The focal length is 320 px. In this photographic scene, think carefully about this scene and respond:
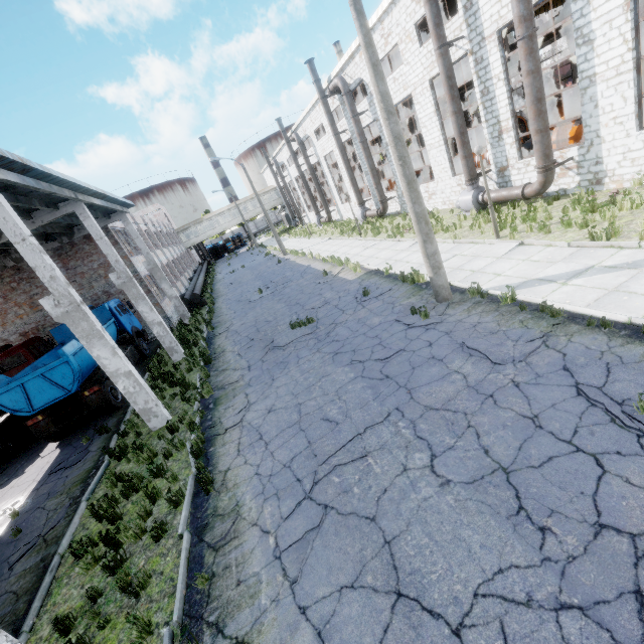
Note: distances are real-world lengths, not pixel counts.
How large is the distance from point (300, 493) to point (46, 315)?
73.8 feet

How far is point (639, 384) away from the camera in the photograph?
4852mm

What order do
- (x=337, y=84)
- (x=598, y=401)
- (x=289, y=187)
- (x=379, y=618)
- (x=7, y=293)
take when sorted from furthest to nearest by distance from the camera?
(x=289, y=187), (x=337, y=84), (x=7, y=293), (x=598, y=401), (x=379, y=618)

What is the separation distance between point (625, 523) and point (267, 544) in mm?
4679

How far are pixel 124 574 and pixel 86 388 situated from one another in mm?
9229

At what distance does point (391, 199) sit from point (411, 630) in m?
26.5

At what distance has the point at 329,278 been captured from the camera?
17.6m

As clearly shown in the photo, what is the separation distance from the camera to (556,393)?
5.34 metres

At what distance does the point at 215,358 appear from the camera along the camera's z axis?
13789mm

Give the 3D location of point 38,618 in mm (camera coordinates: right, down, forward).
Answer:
(-5007, 5238, 5691)

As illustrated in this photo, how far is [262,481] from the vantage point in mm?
6359

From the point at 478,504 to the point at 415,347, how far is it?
432cm

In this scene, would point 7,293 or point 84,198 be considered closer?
point 84,198

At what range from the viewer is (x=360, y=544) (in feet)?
14.8

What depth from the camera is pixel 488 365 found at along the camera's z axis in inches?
259

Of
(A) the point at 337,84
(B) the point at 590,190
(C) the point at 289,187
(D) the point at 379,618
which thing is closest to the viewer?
(D) the point at 379,618

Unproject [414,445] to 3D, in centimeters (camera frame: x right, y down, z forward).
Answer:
(161, 215, 562)

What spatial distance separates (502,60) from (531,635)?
59.6ft

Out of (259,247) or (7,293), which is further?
(259,247)

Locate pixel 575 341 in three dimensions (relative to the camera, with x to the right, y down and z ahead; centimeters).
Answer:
(486, 38, 618)

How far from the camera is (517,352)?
6562mm

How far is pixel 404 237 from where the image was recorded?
61.1 feet

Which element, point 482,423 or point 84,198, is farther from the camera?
point 84,198
